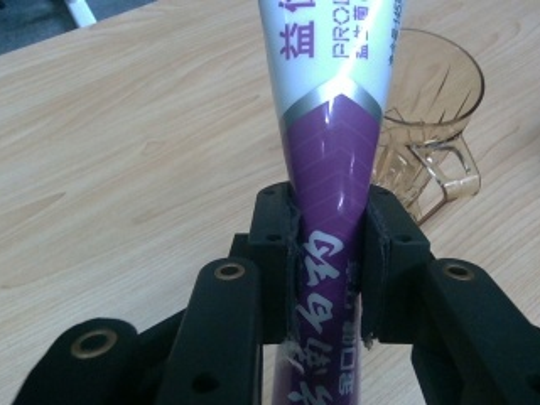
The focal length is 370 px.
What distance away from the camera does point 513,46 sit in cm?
34.6

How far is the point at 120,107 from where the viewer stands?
0.321m

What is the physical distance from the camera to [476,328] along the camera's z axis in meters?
0.057

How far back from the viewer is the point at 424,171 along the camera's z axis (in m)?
0.209

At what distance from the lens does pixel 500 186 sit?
0.875 ft

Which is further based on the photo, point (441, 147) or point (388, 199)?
point (441, 147)

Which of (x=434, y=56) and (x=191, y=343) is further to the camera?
(x=434, y=56)

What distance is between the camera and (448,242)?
0.246 m

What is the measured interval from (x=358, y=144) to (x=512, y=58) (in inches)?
13.93

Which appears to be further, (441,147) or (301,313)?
(441,147)

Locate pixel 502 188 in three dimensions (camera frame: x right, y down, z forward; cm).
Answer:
(17.5, -1.1, 26.6)

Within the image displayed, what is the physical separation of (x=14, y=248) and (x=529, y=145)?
1.292 feet

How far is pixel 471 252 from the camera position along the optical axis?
242 mm

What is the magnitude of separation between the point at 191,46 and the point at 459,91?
25.8cm

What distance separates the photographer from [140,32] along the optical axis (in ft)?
1.230

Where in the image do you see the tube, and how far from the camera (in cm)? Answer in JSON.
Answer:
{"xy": [328, 161], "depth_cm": 8.5}

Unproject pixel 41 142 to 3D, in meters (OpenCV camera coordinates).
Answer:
(-0.186, -0.049, 0.305)

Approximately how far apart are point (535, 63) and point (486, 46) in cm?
4.7
